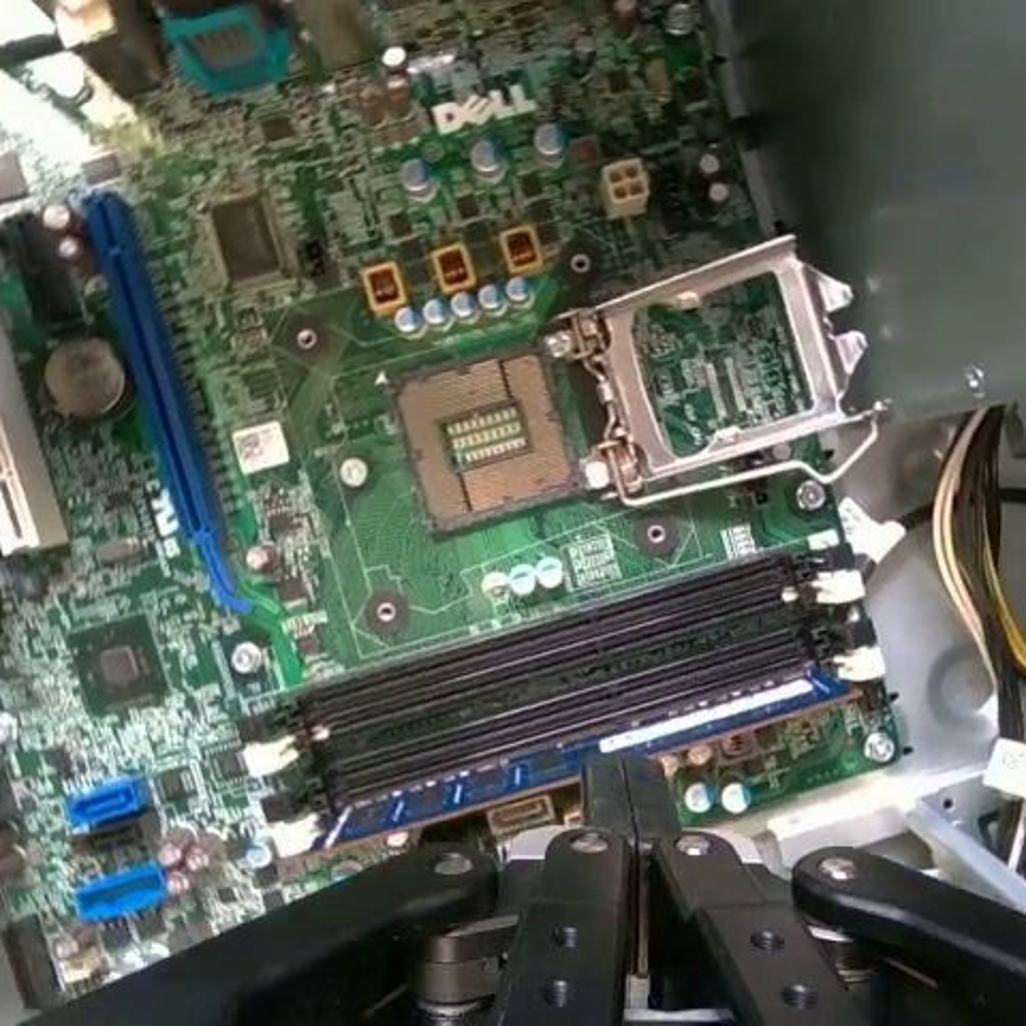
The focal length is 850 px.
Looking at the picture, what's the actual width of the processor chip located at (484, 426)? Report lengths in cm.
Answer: ~4.0 cm
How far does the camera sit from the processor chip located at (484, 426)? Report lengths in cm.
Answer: ~22.3 cm
